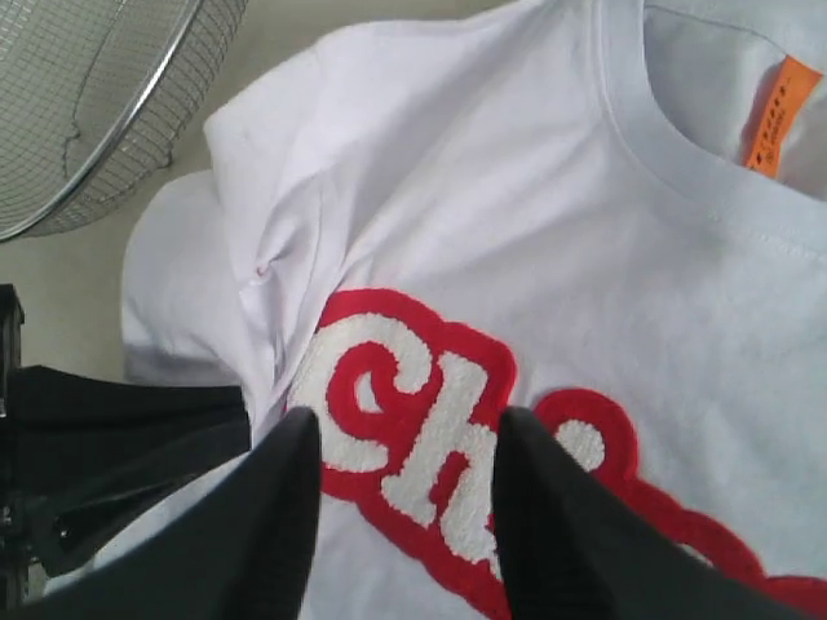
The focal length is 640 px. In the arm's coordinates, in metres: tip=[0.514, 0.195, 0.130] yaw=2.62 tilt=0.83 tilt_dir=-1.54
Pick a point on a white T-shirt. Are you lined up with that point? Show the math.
White T-shirt: at (446, 222)
Going straight down, the gripper lands at: (574, 474)
Offset right in the picture ≈ -0.045 m
Offset up in the picture ≈ 0.101 m
Picture right, in the arm's axes = (cos(yaw), sin(yaw)) = (cos(2.62), sin(2.62)) = (-0.867, 0.498)
Picture up, in the arm's axes = (-sin(yaw), cos(yaw)) = (-0.498, -0.867)
Move = offset right × picture right + offset up × picture up = -0.045 × (-0.867, 0.498) + 0.101 × (-0.498, -0.867) = (-0.011, -0.110) m
Target = tip + move = (0.514, 0.195) + (-0.011, -0.110) = (0.503, 0.085) m
Distance to move = √((-0.011)² + (-0.110)²) = 0.111 m
Lined up (within 0.02 m)? 0.111 ≥ 0.02, so no
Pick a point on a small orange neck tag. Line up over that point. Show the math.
Small orange neck tag: at (796, 80)
Going straight down, the gripper lands at: (574, 474)
Offset right in the picture ≈ 0.086 m
Offset up in the picture ≈ 0.132 m
Picture right, in the arm's axes = (cos(yaw), sin(yaw)) = (cos(2.62), sin(2.62)) = (-0.867, 0.498)
Picture up, in the arm's axes = (-sin(yaw), cos(yaw)) = (-0.498, -0.867)
Move = offset right × picture right + offset up × picture up = 0.086 × (-0.867, 0.498) + 0.132 × (-0.498, -0.867) = (-0.140, -0.072) m
Target = tip + move = (0.514, 0.195) + (-0.140, -0.072) = (0.374, 0.123) m
Distance to move = √((-0.140)² + (-0.072)²) = 0.157 m
Already lined up (within 0.02 m)? 0.157 ≥ 0.02, so no
